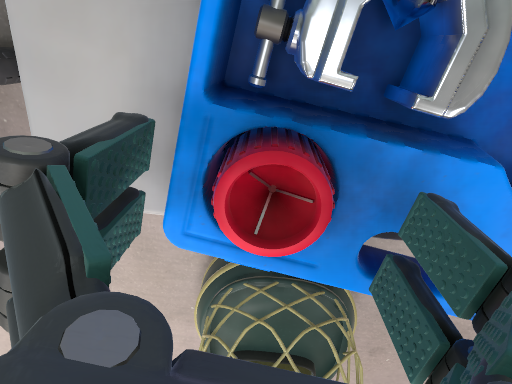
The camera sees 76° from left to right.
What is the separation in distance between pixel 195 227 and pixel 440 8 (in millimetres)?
139

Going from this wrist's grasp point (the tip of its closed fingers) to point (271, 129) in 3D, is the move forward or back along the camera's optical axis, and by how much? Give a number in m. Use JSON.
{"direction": "forward", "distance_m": 0.025}

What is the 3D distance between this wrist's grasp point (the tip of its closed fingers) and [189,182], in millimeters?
46

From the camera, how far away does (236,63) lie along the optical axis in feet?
0.51

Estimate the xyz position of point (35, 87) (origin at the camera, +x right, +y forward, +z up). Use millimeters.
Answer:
(-118, 174, 56)

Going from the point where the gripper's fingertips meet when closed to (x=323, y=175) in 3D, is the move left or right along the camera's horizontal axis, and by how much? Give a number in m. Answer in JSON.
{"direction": "right", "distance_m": 0.021}

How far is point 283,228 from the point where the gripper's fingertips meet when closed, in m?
0.02

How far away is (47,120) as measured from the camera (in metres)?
0.18

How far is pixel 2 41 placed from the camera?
93.1 centimetres

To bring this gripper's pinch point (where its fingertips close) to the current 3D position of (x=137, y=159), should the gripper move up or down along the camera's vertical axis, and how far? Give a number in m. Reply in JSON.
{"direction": "up", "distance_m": 0.021}

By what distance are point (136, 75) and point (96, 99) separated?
0.03 meters

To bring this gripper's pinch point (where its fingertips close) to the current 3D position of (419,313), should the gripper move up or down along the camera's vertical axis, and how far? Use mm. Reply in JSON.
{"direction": "down", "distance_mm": 31}

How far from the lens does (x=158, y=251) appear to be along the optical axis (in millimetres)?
1212

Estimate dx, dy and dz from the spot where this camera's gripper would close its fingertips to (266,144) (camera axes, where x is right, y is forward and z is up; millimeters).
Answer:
(-2, 5, 30)

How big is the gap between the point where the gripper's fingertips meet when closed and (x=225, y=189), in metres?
0.02

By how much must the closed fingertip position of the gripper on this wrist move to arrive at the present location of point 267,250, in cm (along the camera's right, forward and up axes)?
(-0.2, 1.8, -1.6)

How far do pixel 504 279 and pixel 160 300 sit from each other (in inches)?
53.98

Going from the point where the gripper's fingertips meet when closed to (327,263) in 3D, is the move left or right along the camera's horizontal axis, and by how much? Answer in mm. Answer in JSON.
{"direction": "right", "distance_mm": 30}

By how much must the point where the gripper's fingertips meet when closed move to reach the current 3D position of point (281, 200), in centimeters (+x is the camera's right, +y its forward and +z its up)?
(0.5, 2.6, 0.6)

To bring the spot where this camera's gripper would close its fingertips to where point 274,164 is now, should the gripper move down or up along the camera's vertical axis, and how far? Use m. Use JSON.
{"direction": "up", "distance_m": 0.022}
